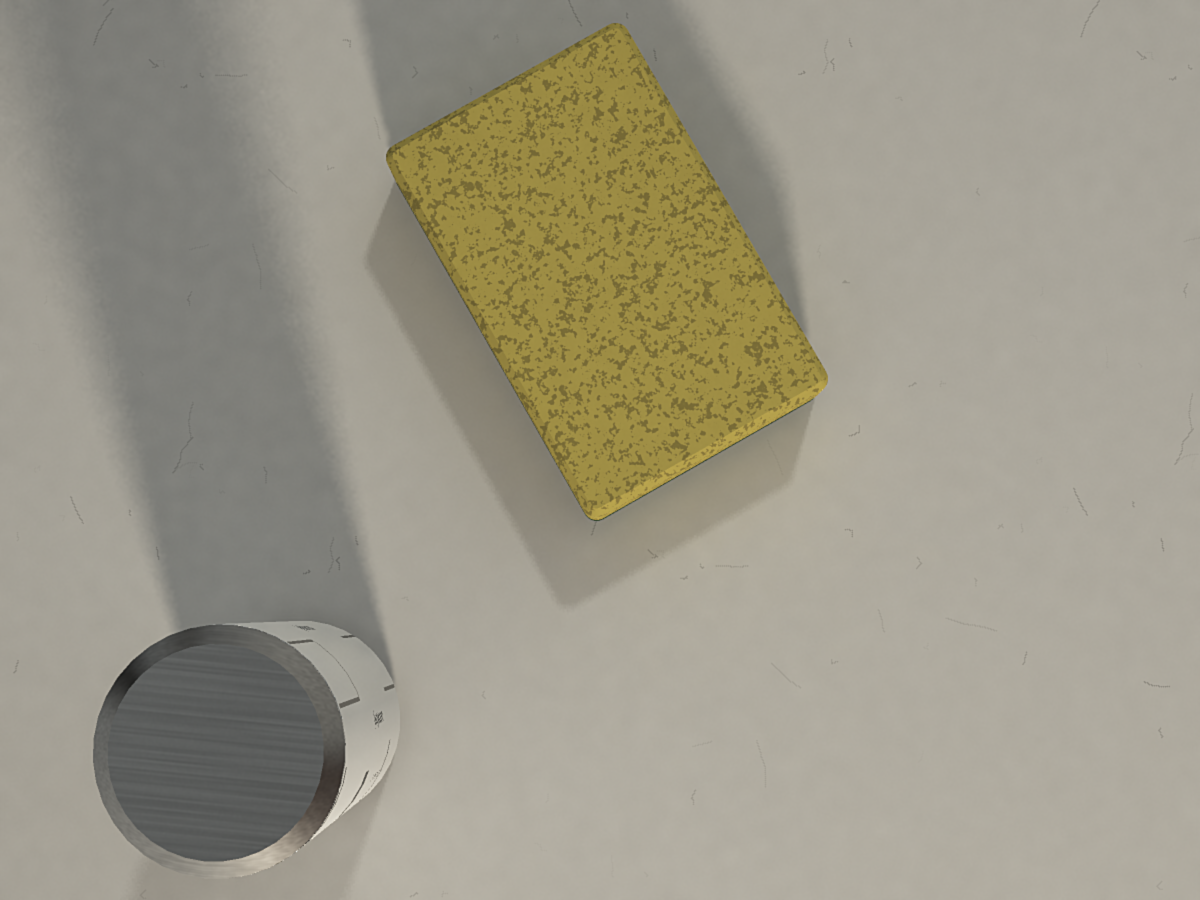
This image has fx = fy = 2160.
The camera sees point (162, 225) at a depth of 59.2 centimeters.
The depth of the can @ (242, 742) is 44.9 centimeters.
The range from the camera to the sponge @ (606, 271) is 56.1 centimeters.
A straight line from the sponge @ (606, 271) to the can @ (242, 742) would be 17.2 centimeters long.
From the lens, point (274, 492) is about 58.7 centimeters away.
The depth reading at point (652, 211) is 56.2 centimeters.
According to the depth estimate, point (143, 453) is 58.8 centimeters from the camera.
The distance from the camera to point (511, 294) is 56.0 centimeters.
